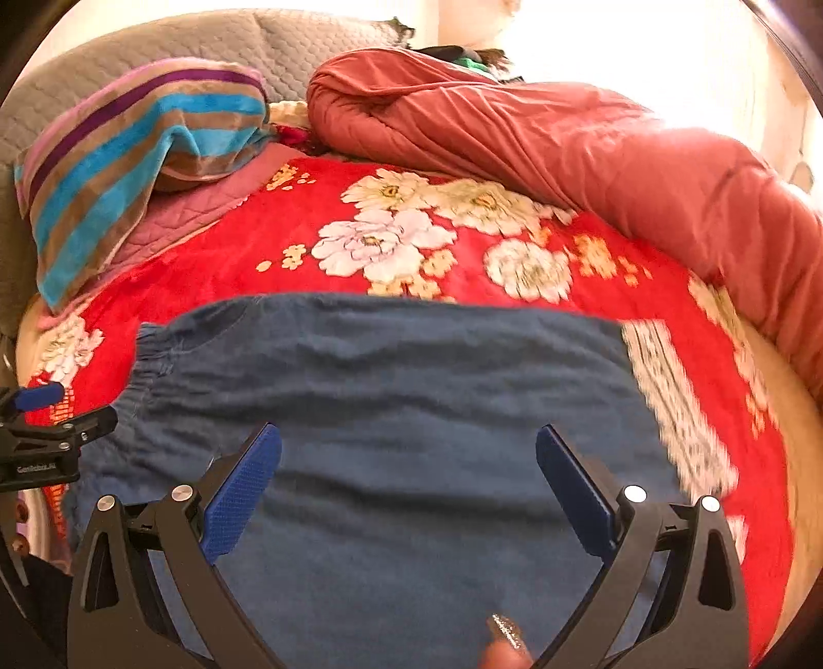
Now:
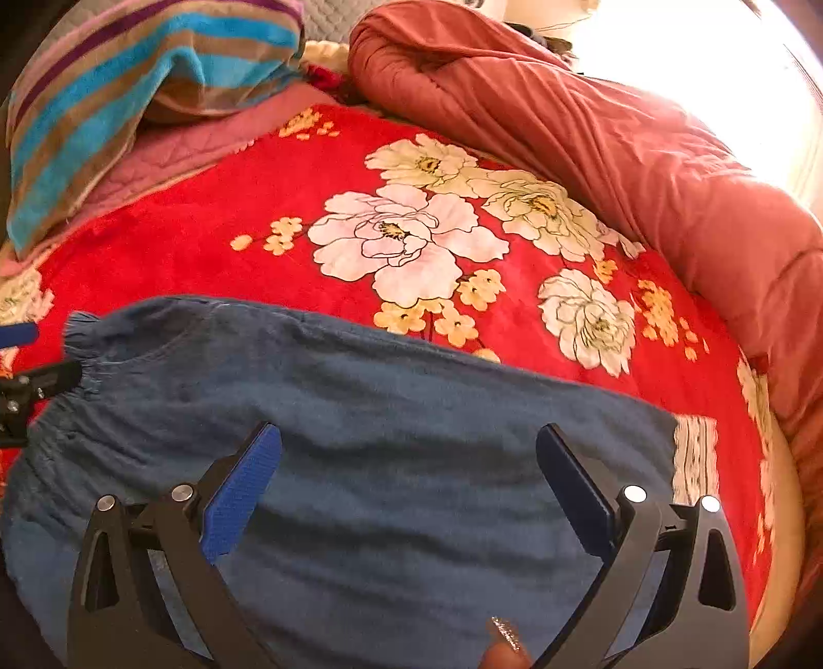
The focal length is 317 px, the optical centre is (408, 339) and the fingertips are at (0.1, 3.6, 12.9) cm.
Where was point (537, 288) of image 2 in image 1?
[482, 256]
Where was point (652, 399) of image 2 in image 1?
[594, 313]
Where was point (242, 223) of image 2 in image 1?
[259, 254]
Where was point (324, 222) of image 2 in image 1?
[321, 244]
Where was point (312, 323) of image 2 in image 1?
[328, 297]
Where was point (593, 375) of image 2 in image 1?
[535, 303]
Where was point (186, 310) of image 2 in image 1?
[239, 304]
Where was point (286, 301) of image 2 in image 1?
[308, 289]
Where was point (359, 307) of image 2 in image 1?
[357, 288]
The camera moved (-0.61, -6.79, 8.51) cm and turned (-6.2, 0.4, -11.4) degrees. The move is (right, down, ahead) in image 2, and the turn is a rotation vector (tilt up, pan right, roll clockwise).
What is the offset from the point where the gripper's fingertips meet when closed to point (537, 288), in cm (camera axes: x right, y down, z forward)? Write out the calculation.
Match in image 1: (482, 256)
Lens distortion: small
Corrected for the turn = (482, 256) rotated by (6.2, -0.4, 11.4) degrees = (501, 235)
Shift in y = 235 − 288 = -53 px
Pixels from centre = 235 − 339 = -104 px
Depth = (focal length × move down − pixels from centre × move ahead) / shift = (317 × (-6.79) − (-104) × 8.51) / (-53) = (-2152.43 − (-885.04)) / (-53) = -1267.39 / (-53) = 23.9 cm
Right of the camera ≈ 10.4 cm
Down from the camera ≈ -4.0 cm
Offset = (right, down, depth) − fingertips = (10.4, -4.0, 23.9) − (0.1, 3.6, 12.9) = (10.3, -7.6, 11.0) cm
Would the fingertips close on that exact spot? no
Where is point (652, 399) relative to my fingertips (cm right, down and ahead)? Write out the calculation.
Match in image 1: (594, 313)
Lens distortion: too large to triangulate
Depth ≈ 20.2 cm
Right of the camera ≈ 20.3 cm
Down from the camera ≈ 5.0 cm
Offset = (right, down, depth) − fingertips = (20.3, 5.0, 20.2) − (0.1, 3.6, 12.9) = (20.2, 1.4, 7.3) cm
Would the fingertips close on that exact spot? no
